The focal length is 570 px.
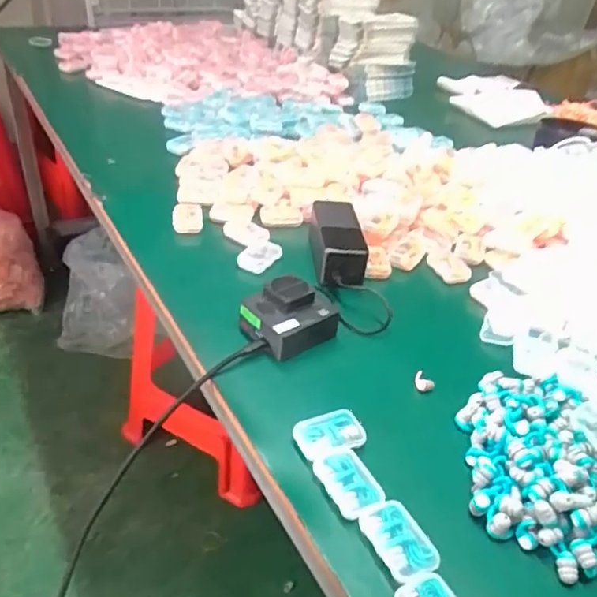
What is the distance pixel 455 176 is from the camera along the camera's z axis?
847 mm

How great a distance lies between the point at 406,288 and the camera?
67.6cm

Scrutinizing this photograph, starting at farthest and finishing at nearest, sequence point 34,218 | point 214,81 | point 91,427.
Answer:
point 34,218, point 91,427, point 214,81

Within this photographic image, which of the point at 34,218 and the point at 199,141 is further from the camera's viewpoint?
the point at 34,218

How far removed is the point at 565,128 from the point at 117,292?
1.213 m

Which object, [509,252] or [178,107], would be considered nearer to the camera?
[509,252]

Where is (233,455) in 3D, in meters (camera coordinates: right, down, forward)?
(-0.141, 0.344, 1.222)

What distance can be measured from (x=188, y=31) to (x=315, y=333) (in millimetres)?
1141

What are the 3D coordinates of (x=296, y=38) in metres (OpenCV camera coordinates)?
(-0.006, -0.585, 1.299)

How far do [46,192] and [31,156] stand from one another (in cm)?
13.4

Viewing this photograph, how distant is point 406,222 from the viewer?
75.1cm

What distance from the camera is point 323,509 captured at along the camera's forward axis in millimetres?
417

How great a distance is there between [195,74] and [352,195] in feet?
1.873

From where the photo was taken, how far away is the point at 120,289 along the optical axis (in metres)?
1.648

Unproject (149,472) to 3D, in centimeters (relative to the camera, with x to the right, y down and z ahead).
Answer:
(-33.5, 39.3, 125.2)

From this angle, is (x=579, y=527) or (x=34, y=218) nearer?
(x=579, y=527)

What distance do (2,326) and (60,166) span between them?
0.594 meters

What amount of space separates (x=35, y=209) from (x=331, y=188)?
153.7cm

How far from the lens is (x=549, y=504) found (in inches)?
15.65

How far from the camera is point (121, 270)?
5.551ft

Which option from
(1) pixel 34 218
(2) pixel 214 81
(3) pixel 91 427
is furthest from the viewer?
(1) pixel 34 218

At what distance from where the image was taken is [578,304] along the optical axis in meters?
0.635

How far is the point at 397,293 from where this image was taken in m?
0.661
